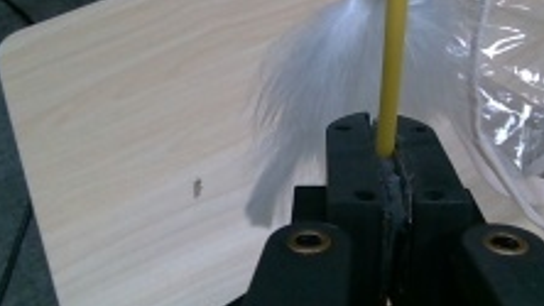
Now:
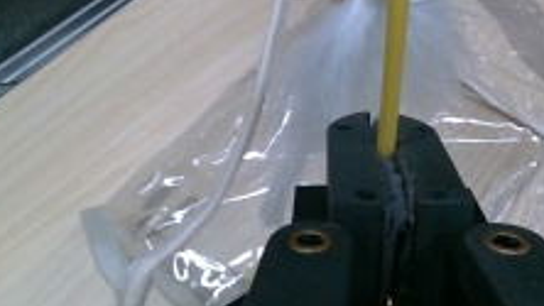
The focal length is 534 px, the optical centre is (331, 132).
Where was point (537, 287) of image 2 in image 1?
on the gripper
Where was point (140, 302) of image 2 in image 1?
hidden
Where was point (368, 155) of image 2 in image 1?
on the gripper
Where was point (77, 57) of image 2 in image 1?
out of view
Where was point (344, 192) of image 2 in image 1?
on the gripper
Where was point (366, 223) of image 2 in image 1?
on the gripper
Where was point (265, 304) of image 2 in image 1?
on the gripper
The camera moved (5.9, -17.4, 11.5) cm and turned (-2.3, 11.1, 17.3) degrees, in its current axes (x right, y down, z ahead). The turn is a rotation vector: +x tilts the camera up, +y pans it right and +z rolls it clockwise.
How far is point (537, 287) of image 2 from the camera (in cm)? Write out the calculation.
Match in image 1: it moves with the camera, so can't triangulate
Estimated depth ~ 6.5 cm
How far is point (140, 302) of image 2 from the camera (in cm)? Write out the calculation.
Match in image 1: hidden, so can't triangulate
Estimated depth ~ 32.3 cm
